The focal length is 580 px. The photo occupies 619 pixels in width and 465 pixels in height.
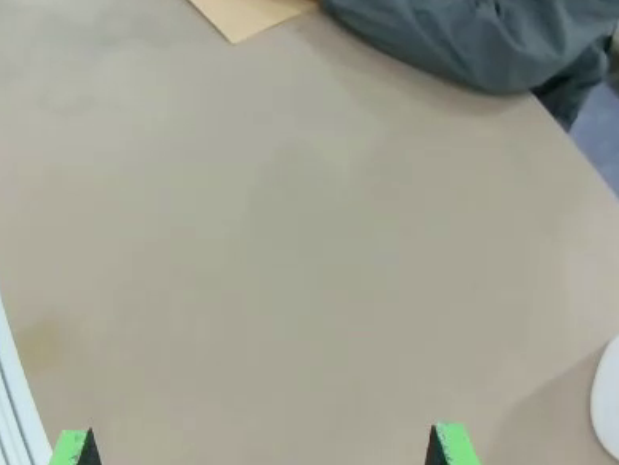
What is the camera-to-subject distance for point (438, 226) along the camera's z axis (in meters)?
0.530

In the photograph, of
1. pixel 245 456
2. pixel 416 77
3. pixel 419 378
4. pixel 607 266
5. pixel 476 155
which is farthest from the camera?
pixel 416 77

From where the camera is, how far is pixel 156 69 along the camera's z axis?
2.012ft

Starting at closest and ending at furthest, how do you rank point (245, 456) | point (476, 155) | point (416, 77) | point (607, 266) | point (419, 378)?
point (245, 456) < point (419, 378) < point (607, 266) < point (476, 155) < point (416, 77)

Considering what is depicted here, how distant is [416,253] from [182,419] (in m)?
0.249

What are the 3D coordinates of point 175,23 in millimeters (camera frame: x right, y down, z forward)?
(-156, -253, 651)

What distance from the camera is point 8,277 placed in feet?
1.612

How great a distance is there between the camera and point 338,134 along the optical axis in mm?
575

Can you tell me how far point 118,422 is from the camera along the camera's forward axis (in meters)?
0.435

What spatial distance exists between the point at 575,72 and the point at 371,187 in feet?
1.114

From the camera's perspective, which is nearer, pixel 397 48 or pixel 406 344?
pixel 406 344

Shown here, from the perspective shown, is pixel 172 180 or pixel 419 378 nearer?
pixel 419 378

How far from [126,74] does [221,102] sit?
12.1cm

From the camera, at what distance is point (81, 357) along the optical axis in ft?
1.508

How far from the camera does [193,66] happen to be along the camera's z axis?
0.616 meters

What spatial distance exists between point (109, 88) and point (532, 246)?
0.470 meters

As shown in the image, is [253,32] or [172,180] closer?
[172,180]

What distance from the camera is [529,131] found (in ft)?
1.932

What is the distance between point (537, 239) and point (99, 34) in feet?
1.781

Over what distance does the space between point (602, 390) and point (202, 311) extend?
349mm

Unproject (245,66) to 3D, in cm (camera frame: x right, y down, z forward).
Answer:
(-6.8, -18.4, 61.8)

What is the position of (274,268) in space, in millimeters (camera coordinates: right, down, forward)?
(-30, 31, 504)

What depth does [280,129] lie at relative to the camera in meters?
0.576
